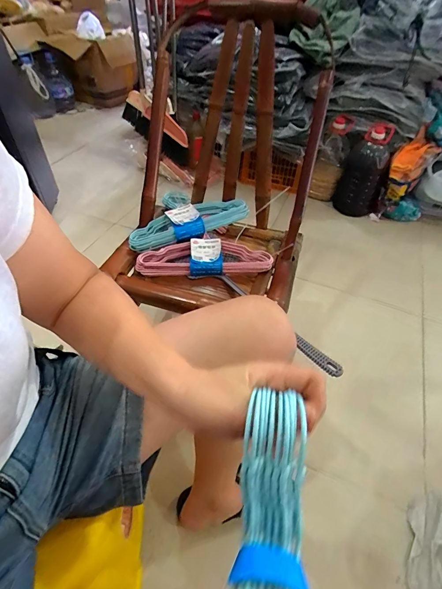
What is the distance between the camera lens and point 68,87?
215.3 centimetres

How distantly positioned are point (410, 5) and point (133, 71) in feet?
6.165

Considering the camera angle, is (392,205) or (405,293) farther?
(392,205)

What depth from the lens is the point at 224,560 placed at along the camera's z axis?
596mm

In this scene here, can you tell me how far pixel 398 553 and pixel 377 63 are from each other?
62.82 inches

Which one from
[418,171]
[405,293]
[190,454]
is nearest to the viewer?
[190,454]

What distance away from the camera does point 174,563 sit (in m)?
0.597

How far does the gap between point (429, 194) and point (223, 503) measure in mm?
1433

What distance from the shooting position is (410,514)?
64.6cm

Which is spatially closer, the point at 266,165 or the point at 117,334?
the point at 117,334

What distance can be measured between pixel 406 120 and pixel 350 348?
1030 mm

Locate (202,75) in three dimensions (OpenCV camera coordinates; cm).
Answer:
(-7.8, -92.9, 135.5)

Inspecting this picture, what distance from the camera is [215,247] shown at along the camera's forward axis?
708 mm

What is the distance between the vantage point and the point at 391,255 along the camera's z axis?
4.331ft

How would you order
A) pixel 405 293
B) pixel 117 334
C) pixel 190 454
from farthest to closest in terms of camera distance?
pixel 405 293 > pixel 190 454 > pixel 117 334

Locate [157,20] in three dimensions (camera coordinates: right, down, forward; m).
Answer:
(-0.252, -1.090, 1.270)

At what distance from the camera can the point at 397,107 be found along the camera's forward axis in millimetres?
1325

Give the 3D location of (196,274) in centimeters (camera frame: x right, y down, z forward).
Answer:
(-5.4, -4.3, 68.7)

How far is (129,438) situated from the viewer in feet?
1.383

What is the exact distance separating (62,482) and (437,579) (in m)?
0.684

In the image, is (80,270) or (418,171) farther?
(418,171)

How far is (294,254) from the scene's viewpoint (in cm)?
74.5

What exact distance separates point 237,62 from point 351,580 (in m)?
1.093
